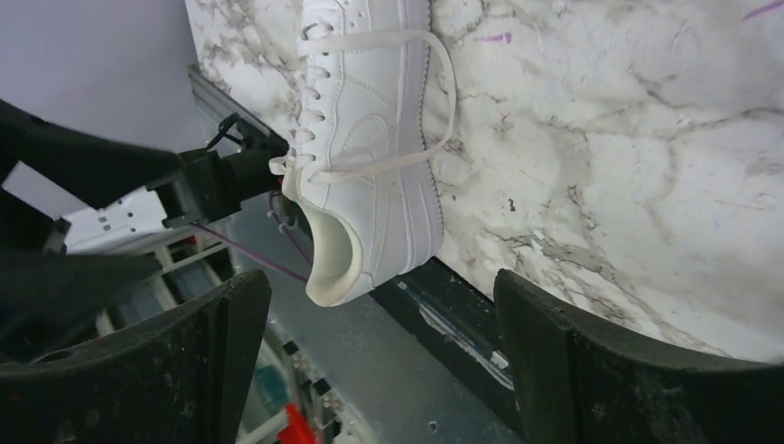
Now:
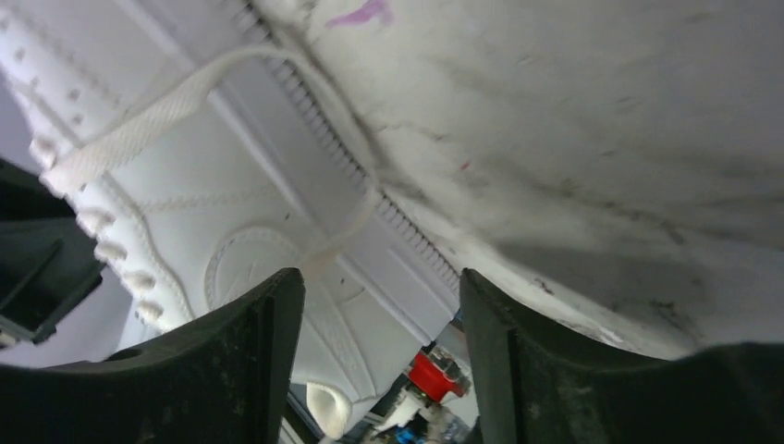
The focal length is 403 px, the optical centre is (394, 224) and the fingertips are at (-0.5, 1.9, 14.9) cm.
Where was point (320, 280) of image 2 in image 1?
[388, 173]
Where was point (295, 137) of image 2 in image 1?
[414, 89]
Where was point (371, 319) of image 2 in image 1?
[397, 218]
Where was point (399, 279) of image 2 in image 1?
[417, 207]
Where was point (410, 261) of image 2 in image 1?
[426, 200]
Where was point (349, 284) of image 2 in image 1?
[397, 188]
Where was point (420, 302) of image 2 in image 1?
[420, 231]
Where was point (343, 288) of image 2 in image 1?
[393, 188]
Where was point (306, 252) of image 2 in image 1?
[390, 152]
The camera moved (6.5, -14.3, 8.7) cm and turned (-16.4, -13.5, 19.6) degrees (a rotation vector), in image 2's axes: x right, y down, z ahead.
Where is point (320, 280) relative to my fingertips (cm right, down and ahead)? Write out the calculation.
Match in image 1: (388, 173)
Lens distortion: small
With the camera's turn undone = (388, 173) rotated by (16.4, 13.5, -19.6) degrees = (447, 36)
Shift in y = 36 − 280 = -244 px
Pixels from centre = 36 − 224 = -188 px
Depth = (focal length × move down − pixels from centre × move ahead) ÷ shift = (403 × (-14.3) − (-188) × 8.7) ÷ (-244) = (-5762.9 − (-1635.6)) ÷ (-244) = -4127.3 ÷ (-244) = 16.9 cm
Right of the camera = (x − centre x) × depth ÷ focal length = (320 − 394) × 16.9 ÷ 403 = -3.1 cm
Down from the camera = (y − centre y) × depth ÷ focal length = (280 − 224) × 16.9 ÷ 403 = 2.3 cm
Offset = (right, down, depth) − fingertips = (-3.1, 2.3, 16.9) − (-0.5, 1.9, 14.9) = (-2.6, 0.4, 2.0) cm
If I closed now, would that point be between the fingertips? maybe
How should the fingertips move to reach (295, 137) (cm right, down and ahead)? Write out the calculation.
Match in image 1: (414, 89)
Lens distortion: small
With the camera's turn undone = (414, 89) rotated by (16.4, 13.5, -19.6) degrees = (443, -78)
Shift in y = -78 − 137 = -215 px
Pixels from centre = -78 − 224 = -302 px
Depth = (focal length × move down − pixels from centre × move ahead) ÷ shift = (403 × (-14.3) − (-302) × 8.7) ÷ (-215) = (-5762.9 − (-2627.4)) ÷ (-215) = -3135.5 ÷ (-215) = 14.6 cm
Right of the camera = (x − centre x) × depth ÷ focal length = (295 − 394) × 14.6 ÷ 403 = -3.6 cm
Down from the camera = (y − centre y) × depth ÷ focal length = (137 − 224) × 14.6 ÷ 403 = -3.2 cm
Offset = (right, down, depth) − fingertips = (-3.6, -3.2, 14.6) − (-0.5, 1.9, 14.9) = (-3.1, -5.1, -0.3) cm
If I closed now, would that point be between the fingertips? no
